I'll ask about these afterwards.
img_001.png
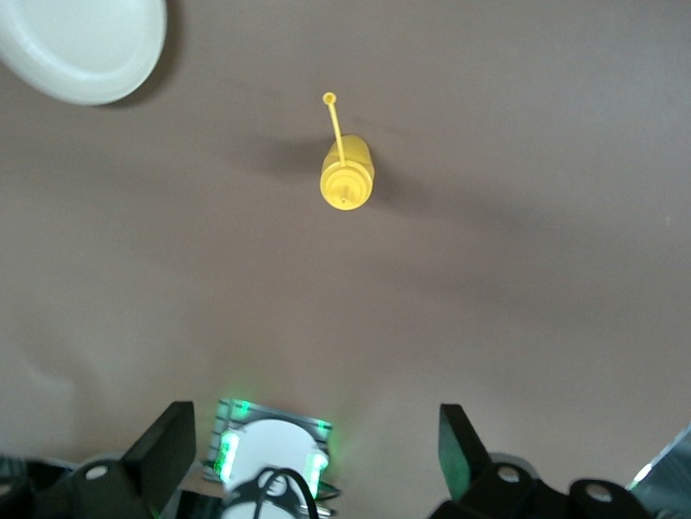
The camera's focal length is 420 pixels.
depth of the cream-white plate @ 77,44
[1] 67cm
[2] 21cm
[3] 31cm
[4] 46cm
[4]

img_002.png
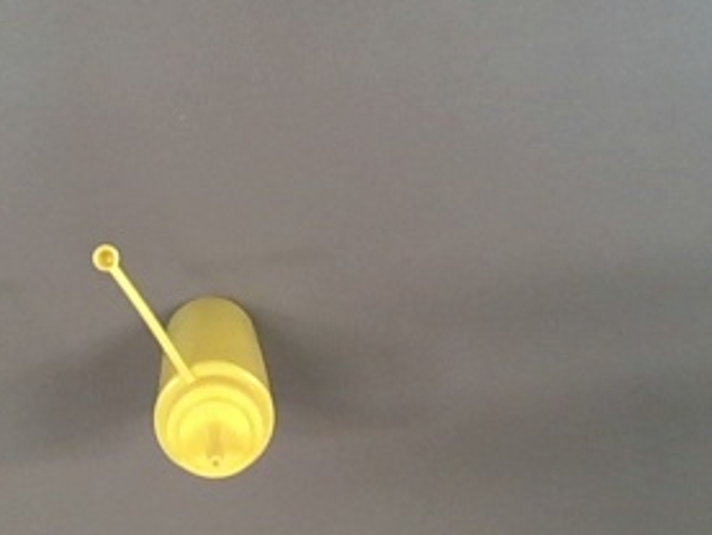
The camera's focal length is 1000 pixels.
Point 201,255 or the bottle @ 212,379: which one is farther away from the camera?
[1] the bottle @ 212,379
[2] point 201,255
[2]

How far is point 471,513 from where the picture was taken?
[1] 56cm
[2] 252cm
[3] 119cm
[1]

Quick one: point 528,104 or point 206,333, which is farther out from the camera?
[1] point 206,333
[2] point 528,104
[2]

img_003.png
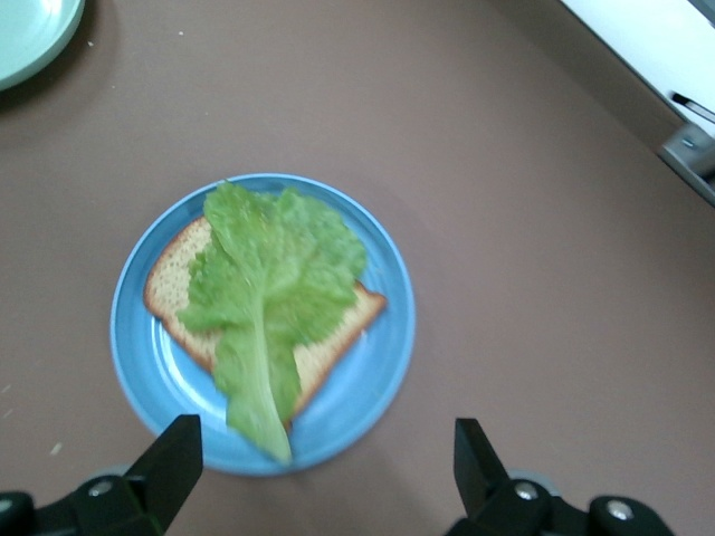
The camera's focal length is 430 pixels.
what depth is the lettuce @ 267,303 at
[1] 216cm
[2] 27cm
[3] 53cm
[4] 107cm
[2]

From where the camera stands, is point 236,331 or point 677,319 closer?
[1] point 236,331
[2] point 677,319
[1]

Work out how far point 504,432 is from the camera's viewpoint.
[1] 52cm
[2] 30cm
[2]

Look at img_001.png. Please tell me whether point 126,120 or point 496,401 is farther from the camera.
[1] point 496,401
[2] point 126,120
[1]

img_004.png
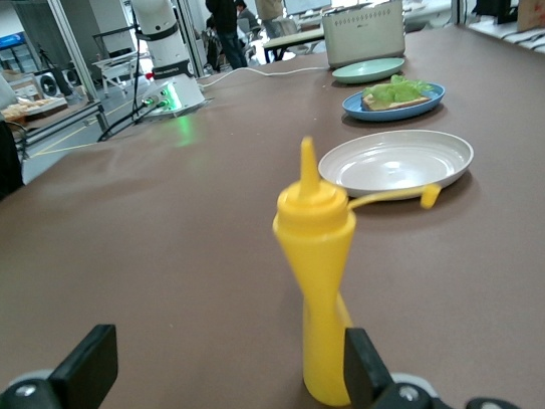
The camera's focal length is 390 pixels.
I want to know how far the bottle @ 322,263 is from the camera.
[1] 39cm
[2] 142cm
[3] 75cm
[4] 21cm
[4]

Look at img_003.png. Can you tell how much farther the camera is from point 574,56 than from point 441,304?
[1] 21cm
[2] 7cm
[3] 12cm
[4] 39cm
[2]

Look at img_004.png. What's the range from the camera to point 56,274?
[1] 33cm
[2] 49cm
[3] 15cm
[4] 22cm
[2]

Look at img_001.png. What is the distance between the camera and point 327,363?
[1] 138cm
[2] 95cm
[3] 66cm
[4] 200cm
[3]

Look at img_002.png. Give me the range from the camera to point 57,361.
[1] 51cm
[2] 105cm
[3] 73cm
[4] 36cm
[1]

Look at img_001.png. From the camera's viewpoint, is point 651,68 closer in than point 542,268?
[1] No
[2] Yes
[2]

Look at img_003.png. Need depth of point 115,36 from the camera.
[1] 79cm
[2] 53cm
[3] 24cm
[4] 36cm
[4]

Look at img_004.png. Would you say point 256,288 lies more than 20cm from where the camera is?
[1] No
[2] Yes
[2]

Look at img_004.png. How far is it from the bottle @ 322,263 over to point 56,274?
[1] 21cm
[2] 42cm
[2]

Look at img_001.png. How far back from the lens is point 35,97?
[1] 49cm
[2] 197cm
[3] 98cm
[1]

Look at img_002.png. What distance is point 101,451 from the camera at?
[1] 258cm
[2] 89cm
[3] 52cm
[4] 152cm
[3]

